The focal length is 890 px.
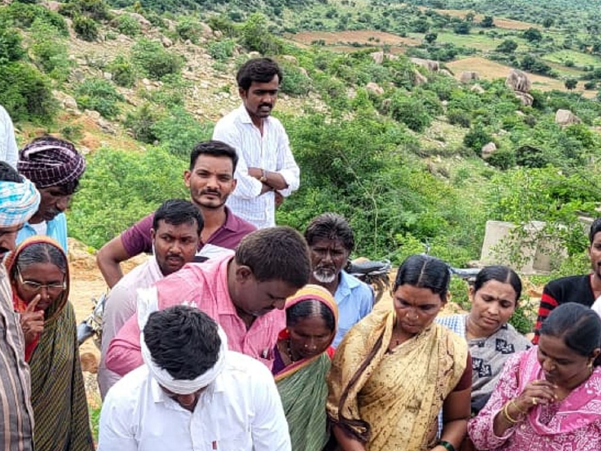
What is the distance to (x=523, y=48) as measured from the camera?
56.3 metres

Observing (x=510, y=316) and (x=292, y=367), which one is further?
(x=510, y=316)

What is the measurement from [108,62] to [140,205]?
13.0m

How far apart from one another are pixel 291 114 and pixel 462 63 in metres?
27.4

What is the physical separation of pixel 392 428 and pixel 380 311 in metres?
0.44

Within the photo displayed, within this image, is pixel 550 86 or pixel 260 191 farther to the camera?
pixel 550 86

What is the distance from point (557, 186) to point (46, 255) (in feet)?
31.8

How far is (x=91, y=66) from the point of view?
2217 centimetres

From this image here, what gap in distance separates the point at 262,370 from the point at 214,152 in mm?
1762

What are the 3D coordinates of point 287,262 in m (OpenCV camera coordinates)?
(-0.05, 0.13, 3.01)

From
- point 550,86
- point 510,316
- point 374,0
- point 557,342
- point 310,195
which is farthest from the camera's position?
point 374,0

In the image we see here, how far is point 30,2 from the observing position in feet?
85.1

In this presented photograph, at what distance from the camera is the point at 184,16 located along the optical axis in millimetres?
34774

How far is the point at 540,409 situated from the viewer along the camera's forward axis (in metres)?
3.31

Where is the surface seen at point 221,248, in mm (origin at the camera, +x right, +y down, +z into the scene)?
(-383, 113, 4274)

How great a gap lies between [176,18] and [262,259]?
1254 inches

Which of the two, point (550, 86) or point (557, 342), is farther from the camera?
point (550, 86)

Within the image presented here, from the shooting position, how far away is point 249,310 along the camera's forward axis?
3153 millimetres

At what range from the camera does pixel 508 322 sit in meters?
4.12

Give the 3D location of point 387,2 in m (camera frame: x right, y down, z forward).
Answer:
(6.76, -18.01, 75.31)

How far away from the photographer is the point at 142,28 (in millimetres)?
27932

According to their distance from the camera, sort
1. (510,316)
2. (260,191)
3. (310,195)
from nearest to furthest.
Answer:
(510,316), (260,191), (310,195)

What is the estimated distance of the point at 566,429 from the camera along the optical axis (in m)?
3.27
